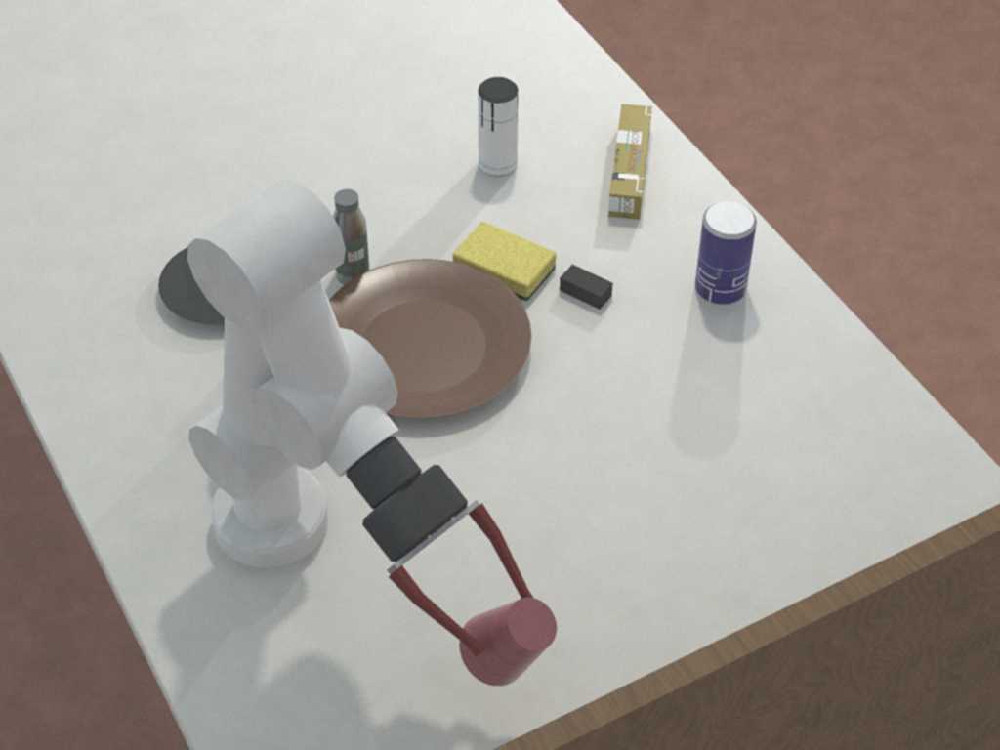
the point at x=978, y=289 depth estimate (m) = 3.32
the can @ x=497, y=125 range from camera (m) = 2.30
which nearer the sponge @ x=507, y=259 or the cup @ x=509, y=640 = cup
